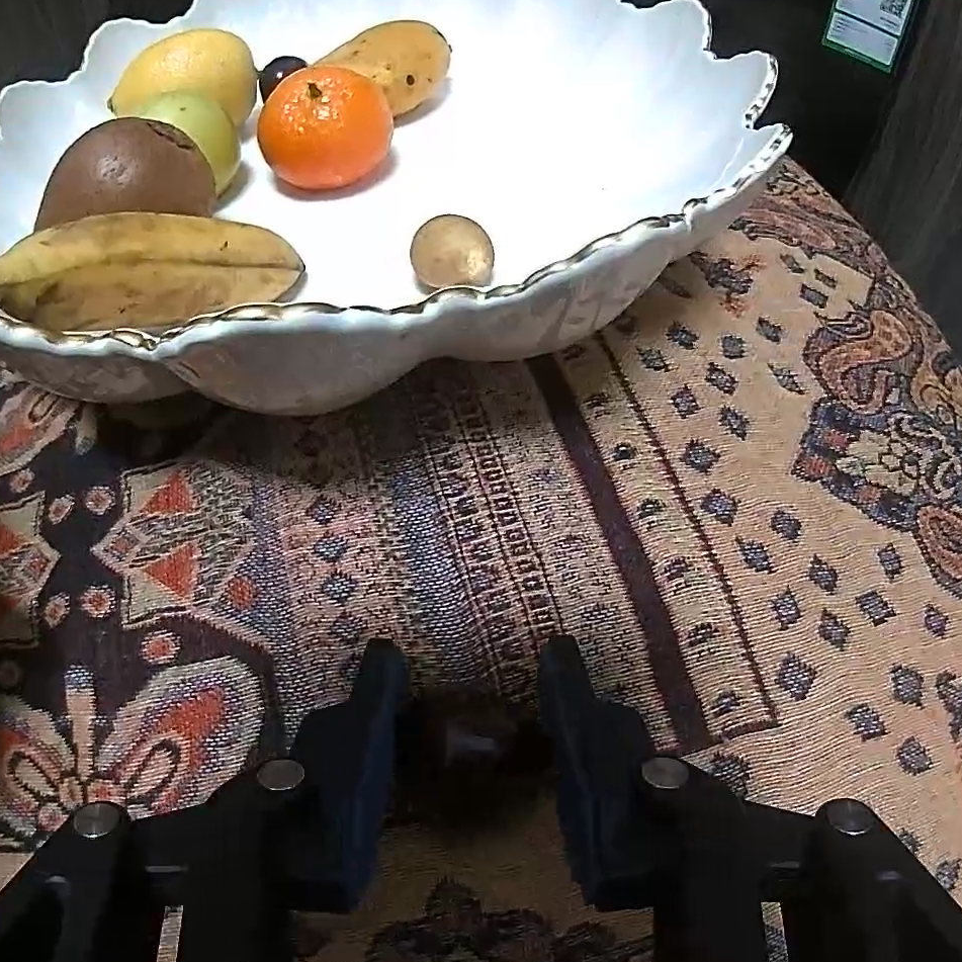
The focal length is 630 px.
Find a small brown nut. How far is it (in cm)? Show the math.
Location: (452, 252)
Edges: (409, 256), (494, 248)
Size in pixels = sqrt((494 - 409)^2 + (256 - 248)^2) = 85 px
Physical size ≈ 2.3 cm
Distance from the camera = focal length * physical size / size in pixels = 630 * 2.3 / 85 = 17.0 cm
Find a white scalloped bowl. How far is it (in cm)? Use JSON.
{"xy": [612, 130], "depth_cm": 20.2}
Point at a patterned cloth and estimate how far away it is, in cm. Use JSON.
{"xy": [814, 505], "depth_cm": 14.6}
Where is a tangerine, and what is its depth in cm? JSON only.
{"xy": [326, 125], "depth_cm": 17.6}
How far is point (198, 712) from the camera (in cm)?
12.2
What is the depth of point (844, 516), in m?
0.14
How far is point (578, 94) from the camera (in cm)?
21.4
